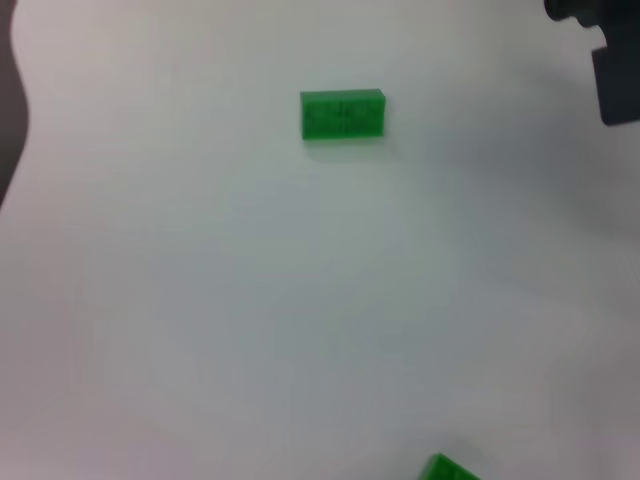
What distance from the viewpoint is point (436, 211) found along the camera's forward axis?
226mm

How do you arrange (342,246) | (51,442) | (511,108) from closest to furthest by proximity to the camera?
1. (51,442)
2. (342,246)
3. (511,108)

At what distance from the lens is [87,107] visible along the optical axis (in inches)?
8.98

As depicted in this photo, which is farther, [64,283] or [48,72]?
[48,72]

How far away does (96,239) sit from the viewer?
0.210 metres

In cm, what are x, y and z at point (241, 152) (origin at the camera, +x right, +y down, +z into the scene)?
(-3.2, -3.4, 22.7)

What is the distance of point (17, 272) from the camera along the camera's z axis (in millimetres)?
204

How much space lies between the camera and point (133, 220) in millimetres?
214

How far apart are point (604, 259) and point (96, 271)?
0.182 meters

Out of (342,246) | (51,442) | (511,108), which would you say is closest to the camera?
(51,442)

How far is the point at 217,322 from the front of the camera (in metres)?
0.204

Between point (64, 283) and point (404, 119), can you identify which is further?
point (404, 119)

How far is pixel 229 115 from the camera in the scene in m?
0.232

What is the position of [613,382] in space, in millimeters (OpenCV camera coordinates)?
(99, 48, 210)

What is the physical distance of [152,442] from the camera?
18.9cm

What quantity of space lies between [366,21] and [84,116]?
119 millimetres

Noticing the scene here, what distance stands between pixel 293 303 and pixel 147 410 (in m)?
0.057

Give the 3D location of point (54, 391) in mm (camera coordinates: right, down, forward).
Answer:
(-85, 47, 192)

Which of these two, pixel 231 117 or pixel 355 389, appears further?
pixel 231 117

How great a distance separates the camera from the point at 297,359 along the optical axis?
0.662 ft

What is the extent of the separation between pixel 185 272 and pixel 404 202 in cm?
8.4

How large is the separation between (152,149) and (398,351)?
115mm

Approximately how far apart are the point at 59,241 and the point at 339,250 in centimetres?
9.6
